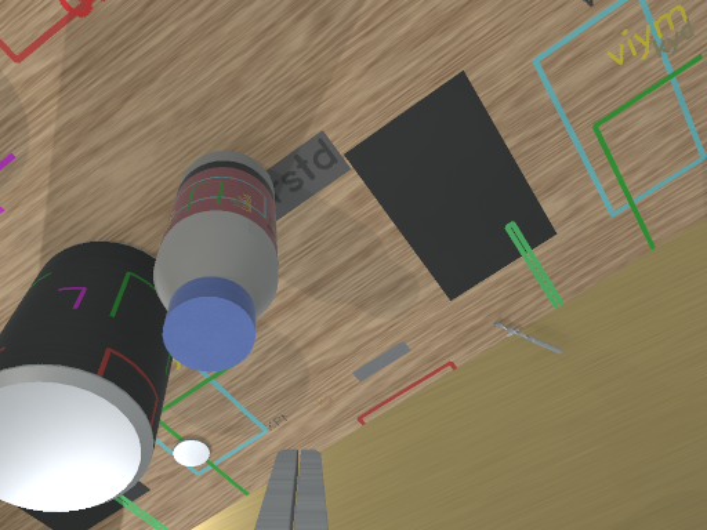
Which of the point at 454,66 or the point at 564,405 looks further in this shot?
the point at 564,405

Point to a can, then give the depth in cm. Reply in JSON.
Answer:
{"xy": [82, 380], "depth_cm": 22.6}

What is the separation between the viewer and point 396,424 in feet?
1.326

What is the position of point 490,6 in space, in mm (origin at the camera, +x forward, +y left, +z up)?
(286, -63, 119)

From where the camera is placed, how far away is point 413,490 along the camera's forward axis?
43.6 centimetres

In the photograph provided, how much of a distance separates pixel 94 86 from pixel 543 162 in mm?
222

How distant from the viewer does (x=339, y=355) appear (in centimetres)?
36.9

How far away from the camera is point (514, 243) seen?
1.141ft

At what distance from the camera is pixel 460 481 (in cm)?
43.7

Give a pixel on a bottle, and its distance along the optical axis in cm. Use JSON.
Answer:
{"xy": [217, 261], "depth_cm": 21.7}

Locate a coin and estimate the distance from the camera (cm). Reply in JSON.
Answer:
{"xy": [191, 452], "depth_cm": 38.7}

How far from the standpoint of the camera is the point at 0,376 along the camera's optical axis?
0.727ft

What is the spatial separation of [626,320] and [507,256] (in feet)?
0.324

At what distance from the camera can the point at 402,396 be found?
15.37 inches

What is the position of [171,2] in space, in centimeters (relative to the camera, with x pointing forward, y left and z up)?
(26.9, 7.8, 11.3)

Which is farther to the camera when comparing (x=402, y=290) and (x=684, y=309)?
(x=684, y=309)

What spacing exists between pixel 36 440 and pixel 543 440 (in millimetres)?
321

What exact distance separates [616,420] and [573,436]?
3.1cm

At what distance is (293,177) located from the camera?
31.3 cm

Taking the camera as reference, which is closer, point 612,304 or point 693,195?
point 693,195
